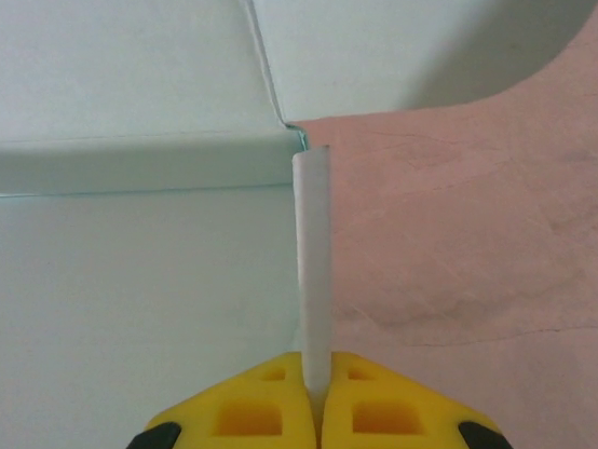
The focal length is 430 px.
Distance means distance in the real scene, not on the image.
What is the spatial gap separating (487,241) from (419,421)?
148 mm

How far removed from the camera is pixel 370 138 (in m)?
0.238

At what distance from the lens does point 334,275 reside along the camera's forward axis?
232mm

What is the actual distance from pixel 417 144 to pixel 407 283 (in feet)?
0.245

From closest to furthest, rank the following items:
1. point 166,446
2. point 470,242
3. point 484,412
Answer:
1. point 166,446
2. point 484,412
3. point 470,242

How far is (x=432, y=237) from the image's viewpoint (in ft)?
0.678

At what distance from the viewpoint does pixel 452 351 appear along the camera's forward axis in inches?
7.42

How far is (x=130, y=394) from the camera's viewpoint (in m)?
0.097

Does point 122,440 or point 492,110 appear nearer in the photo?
point 122,440

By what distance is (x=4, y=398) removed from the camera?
0.102 metres

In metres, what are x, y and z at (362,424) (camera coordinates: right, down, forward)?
(0.011, 0.034, 0.072)

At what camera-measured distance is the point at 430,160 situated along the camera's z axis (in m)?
0.218

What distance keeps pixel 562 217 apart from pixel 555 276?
27mm

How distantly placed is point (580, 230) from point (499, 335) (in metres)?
0.057

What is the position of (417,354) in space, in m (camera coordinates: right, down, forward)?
(0.055, 0.060, 0.195)

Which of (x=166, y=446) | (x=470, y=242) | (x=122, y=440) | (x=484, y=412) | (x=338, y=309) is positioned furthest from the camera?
(x=338, y=309)

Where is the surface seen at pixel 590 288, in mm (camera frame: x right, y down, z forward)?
(120, 26, 170)

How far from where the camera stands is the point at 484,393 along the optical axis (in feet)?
0.585

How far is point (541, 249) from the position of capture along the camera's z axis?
0.600 ft

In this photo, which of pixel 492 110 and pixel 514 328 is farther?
pixel 492 110

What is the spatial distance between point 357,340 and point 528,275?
0.084 metres

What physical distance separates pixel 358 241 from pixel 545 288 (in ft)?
0.293

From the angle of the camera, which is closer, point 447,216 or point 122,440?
point 122,440
